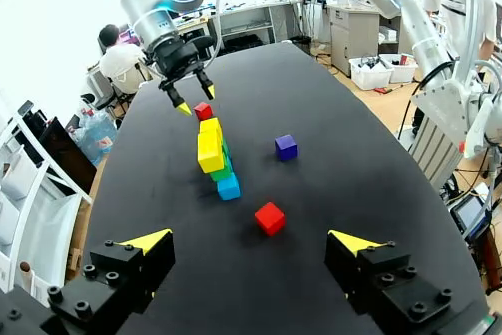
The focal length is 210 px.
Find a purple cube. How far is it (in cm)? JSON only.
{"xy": [286, 146], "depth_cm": 35.6}
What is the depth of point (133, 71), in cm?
178.3
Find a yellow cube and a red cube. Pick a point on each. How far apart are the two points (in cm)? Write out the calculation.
Yellow cube: pixel (209, 146), depth ≈ 30.3 cm
Red cube: pixel (271, 219), depth ≈ 27.2 cm
Gap in the image plane ≈ 13.2 cm
Depth gap = 30.3 − 27.2 = 3.1 cm
Distance = √(gap in the image plane² + depth gap²) = √(13.2² + 3.1²) = 13.6 cm
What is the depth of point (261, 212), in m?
0.282
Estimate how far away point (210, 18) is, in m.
2.198
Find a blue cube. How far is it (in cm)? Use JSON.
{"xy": [229, 189], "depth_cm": 32.2}
